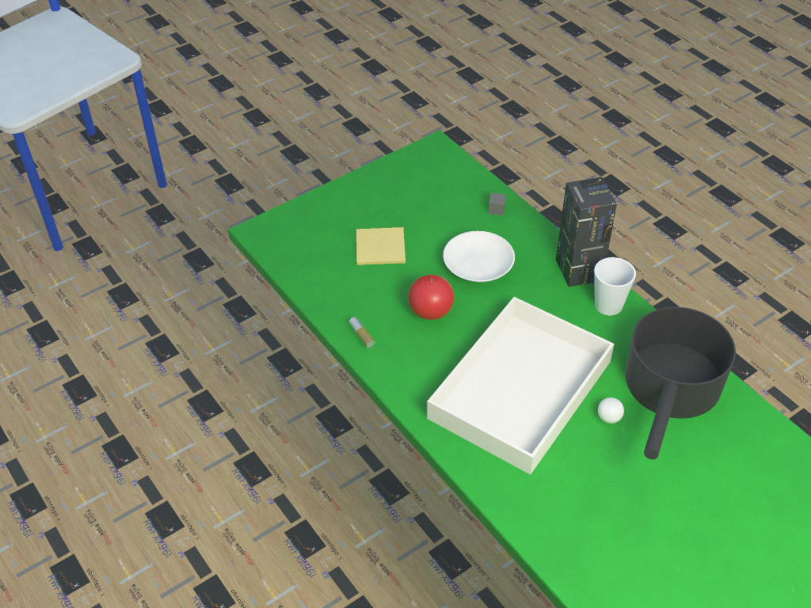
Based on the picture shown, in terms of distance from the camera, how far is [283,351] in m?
2.810

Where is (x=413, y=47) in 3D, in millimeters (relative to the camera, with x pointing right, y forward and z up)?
(30, 3759, 915)

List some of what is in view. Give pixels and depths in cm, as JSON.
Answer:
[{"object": "bowl", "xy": [478, 256], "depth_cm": 202.4}, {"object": "tray", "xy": [520, 384], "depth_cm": 181.3}]

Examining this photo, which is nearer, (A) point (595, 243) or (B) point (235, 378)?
(A) point (595, 243)

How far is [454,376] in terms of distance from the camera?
1.784m

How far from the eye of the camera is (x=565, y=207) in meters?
1.906

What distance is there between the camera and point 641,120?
11.370ft

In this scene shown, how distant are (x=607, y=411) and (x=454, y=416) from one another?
9.97 inches

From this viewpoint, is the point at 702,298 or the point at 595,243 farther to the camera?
the point at 702,298

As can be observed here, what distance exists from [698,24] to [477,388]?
8.306 ft

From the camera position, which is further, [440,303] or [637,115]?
[637,115]

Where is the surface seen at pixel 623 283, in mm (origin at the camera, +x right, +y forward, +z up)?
(398, 1919, 37)

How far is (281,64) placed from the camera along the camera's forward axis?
3698 mm

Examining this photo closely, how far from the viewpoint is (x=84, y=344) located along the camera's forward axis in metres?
2.833

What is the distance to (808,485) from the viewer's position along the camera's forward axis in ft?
5.494

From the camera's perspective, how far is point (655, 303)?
9.566 feet

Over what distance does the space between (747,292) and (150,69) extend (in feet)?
7.036

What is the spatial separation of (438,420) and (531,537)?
0.256 m
